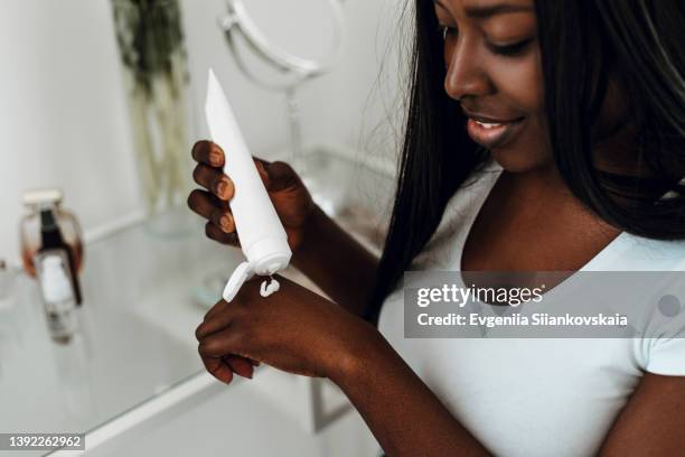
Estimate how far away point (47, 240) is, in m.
0.954
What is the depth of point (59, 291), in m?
0.932
